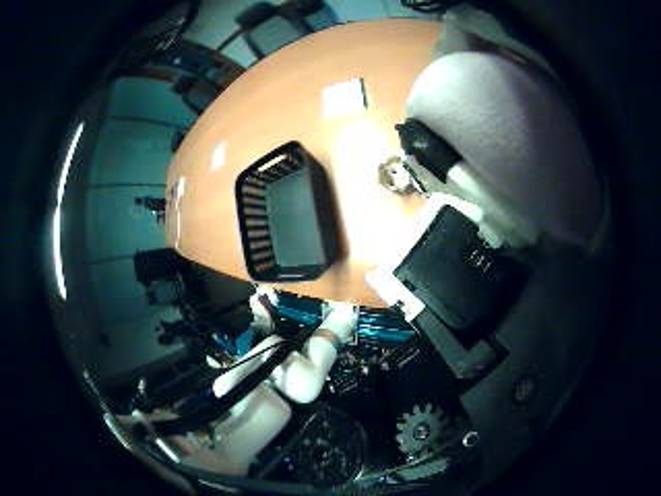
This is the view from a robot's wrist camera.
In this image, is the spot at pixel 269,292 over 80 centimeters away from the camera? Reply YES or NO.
YES
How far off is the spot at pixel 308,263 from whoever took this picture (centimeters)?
51.8 centimeters
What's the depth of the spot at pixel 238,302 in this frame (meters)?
1.264 meters
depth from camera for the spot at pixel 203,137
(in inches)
33.9 inches
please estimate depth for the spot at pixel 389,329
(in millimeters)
460 millimeters
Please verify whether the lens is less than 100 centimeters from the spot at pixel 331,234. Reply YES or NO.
YES
